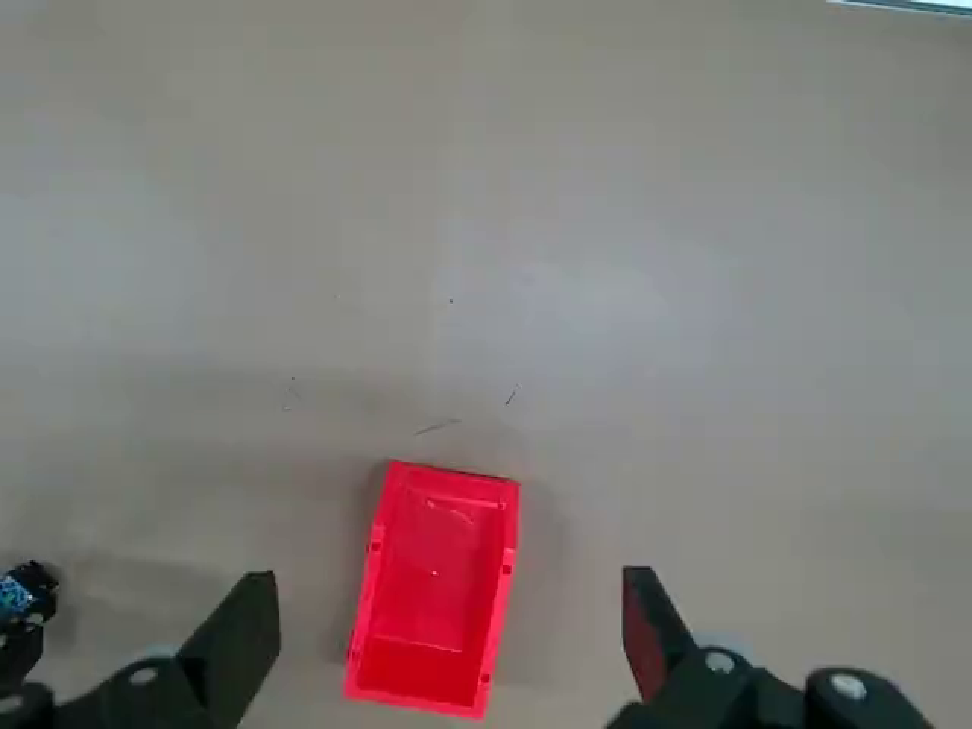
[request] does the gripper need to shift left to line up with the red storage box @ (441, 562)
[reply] Yes
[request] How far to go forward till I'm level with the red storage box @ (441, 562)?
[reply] 34.8 cm
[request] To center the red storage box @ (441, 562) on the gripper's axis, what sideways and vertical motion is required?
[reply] Left: 3.4 cm and down: 16.0 cm
